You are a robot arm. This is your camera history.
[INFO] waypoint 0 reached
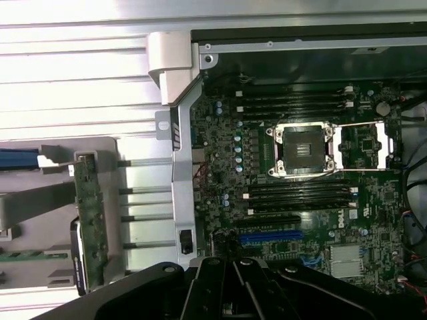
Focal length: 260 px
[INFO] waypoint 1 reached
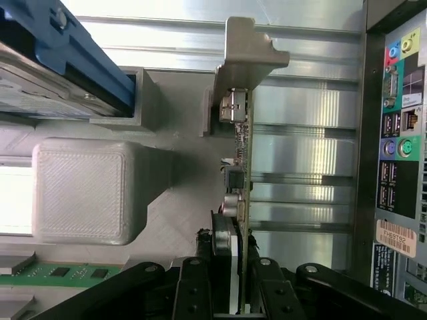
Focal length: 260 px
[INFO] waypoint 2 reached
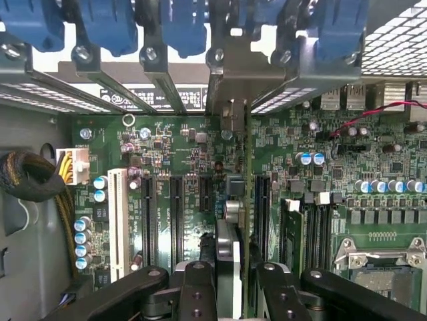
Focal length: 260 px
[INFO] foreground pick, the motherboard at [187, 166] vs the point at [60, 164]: the point at [60, 164]
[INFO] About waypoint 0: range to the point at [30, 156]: 0.31 metres
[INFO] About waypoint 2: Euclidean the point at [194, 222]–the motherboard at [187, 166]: 0.04 metres
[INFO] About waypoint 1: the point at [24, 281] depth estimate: 0.18 metres
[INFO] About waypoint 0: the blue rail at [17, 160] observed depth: 0.29 metres
